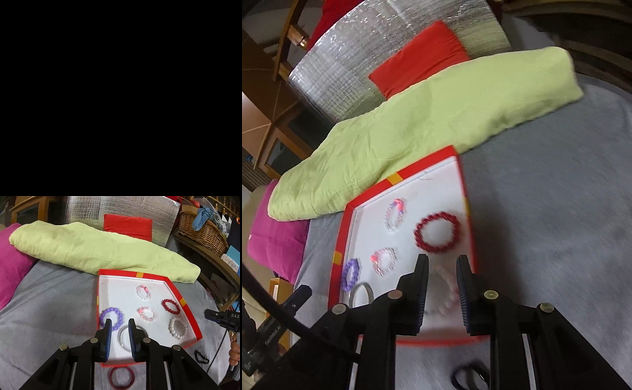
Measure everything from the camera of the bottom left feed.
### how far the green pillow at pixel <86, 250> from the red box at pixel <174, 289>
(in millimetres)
Around 324 mm.

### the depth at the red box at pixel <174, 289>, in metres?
Around 0.32 m.

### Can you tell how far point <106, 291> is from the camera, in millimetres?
Around 274 mm.

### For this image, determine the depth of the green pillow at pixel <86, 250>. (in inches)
Around 11 in.

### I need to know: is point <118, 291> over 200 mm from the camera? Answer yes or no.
Yes.

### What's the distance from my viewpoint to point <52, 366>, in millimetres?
Around 42 mm.

